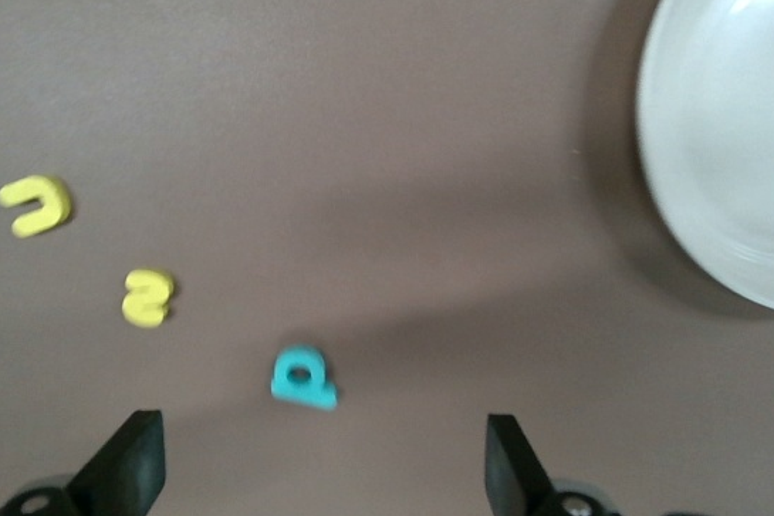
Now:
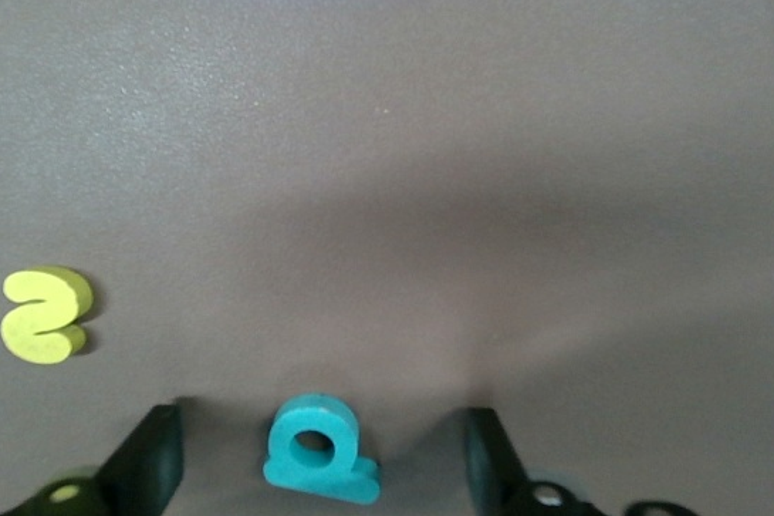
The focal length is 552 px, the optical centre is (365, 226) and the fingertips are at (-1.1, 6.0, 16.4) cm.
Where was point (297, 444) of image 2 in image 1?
[290, 373]
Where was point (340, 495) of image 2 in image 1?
[313, 404]
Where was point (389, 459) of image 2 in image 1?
[342, 383]
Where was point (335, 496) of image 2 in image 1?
[311, 405]
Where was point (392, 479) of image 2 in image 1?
[345, 393]
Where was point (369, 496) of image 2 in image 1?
[331, 405]
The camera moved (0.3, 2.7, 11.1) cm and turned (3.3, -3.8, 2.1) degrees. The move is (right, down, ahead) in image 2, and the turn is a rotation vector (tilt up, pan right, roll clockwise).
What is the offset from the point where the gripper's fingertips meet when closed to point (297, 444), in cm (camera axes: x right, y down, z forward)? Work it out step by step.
Match in image 1: (290, 373)
Lens distortion: small
Corrected for the turn = (290, 373) rotated by (-3.3, 3.8, -2.1) degrees = (332, 409)
Disparity in x = 332 - 297 = 35 px
Pixels from centre = 332 - 365 = -33 px
Depth = (focal length * move right - pixels from centre * move ahead) / disparity = (552 * 0.3 - (-33) * 11.1) / 35 = (165.6 - (-366.3)) / 35 = 531.9 / 35 = 15.2 cm
Right of the camera = (x - centre x) * depth / focal length = (297 - 365) * 15.2 / 552 = -1.9 cm
Down from the camera = (y - centre y) * depth / focal length = (444 - 226) * 15.2 / 552 = 6.0 cm
Offset = (right, down, depth) - fingertips = (-1.9, 6.0, 15.2) - (-1.1, 6.0, 16.4) = (-0.8, 0.0, -1.2) cm
Between the fingers? yes
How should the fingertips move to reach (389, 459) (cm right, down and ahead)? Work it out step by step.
Match in image 1: (342, 383)
Lens distortion: small
Corrected for the turn = (342, 383) rotated by (-3.3, 3.8, -2.1) degrees = (385, 418)
Disparity in y = 418 - 459 = -41 px
Pixels from centre = 418 - 226 = 192 px
Depth = (focal length * move down - pixels from centre * move ahead) / disparity = (552 * 2.7 - 192 * 11.1) / (-41) = (1490.4 - 2131.2) / (-41) = -640.8 / (-41) = 15.6 cm
Right of the camera = (x - centre x) * depth / focal length = (389 - 365) * 15.6 / 552 = 0.7 cm
Down from the camera = (y - centre y) * depth / focal length = (459 - 226) * 15.6 / 552 = 6.6 cm
Offset = (right, down, depth) - fingertips = (0.7, 6.6, 15.6) - (-1.1, 6.0, 16.4) = (1.8, 0.6, -0.8) cm
Between the fingers? yes
